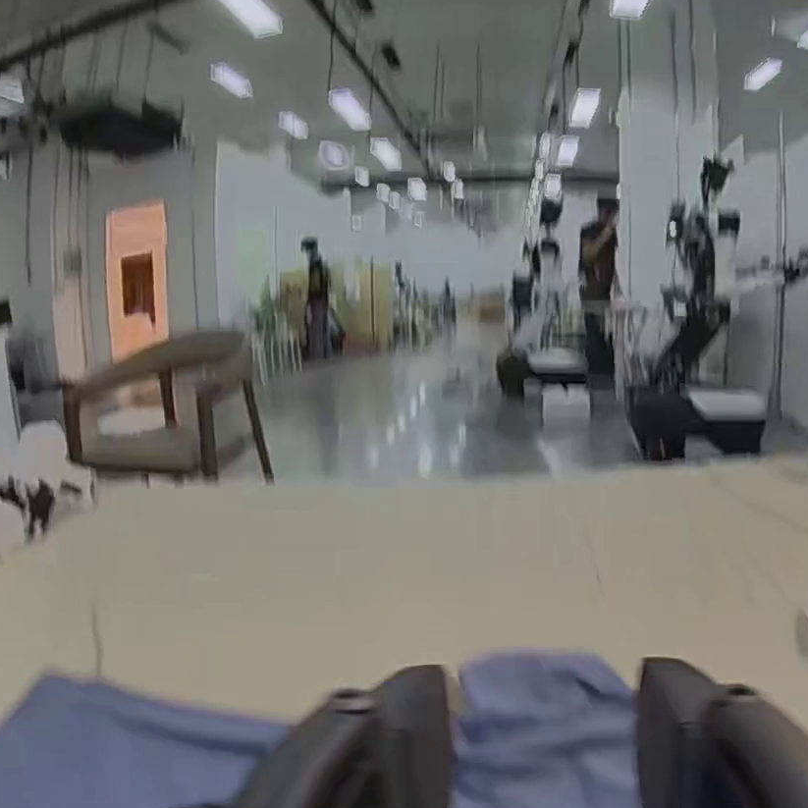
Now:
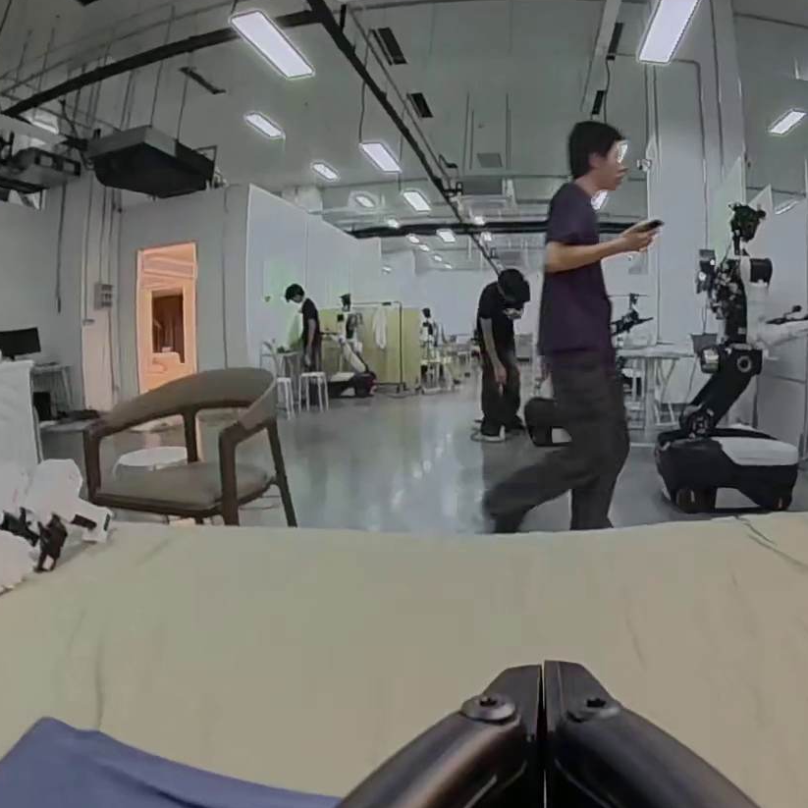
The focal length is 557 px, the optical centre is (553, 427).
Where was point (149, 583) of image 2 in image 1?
[137, 541]
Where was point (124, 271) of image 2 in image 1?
[92, 236]
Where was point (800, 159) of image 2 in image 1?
[774, 112]
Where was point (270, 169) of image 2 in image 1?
[238, 125]
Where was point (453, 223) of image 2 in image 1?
[423, 176]
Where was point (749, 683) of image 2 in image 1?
[704, 614]
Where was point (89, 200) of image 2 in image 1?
[56, 165]
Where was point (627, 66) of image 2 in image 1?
[600, 17]
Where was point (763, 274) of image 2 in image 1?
[731, 226]
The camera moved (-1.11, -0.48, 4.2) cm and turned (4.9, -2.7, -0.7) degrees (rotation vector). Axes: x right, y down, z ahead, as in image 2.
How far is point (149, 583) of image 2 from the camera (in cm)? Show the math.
In image 1: (137, 541)
Lens distortion: too large to triangulate
Depth by eye ~ 71.7 cm
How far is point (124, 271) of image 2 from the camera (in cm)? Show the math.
In image 1: (92, 236)
Lens distortion: too large to triangulate
Depth by eye ~ 603.4 cm
